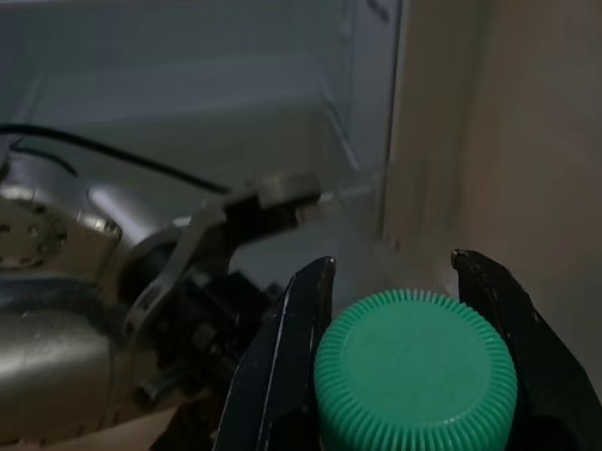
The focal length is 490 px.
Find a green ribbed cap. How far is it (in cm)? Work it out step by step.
Position in the image: (417, 377)
Edges: (315, 382), (515, 382)
Span in pixels = 515 - 315 = 200 px
Real span ~ 2.8 cm
Distance from the camera = focal length * real span / span in pixels = 490 * 2.8 / 200 = 6.9 cm
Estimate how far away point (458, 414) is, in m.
0.062
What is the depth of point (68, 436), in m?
0.255
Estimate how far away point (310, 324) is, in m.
0.080
